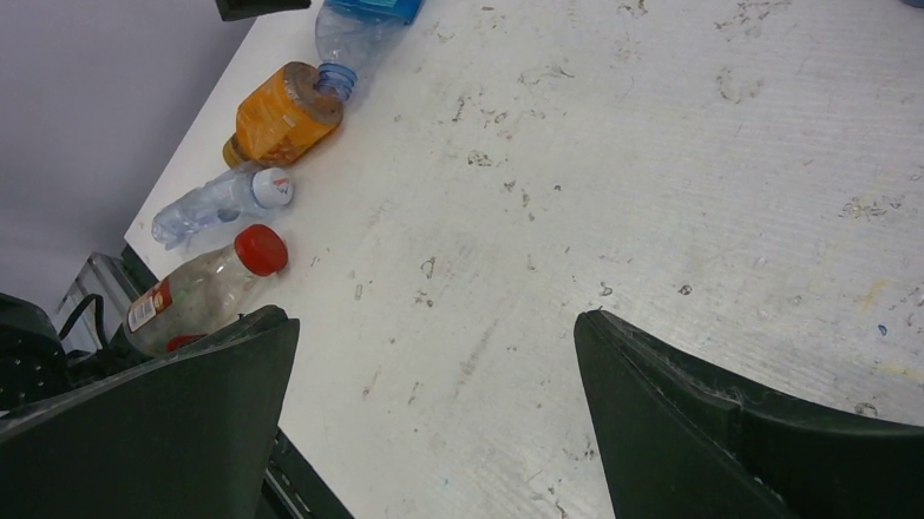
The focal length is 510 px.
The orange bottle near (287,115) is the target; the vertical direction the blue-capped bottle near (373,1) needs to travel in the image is down.
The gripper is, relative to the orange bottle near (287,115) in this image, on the right.
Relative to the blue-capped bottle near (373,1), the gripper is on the right.
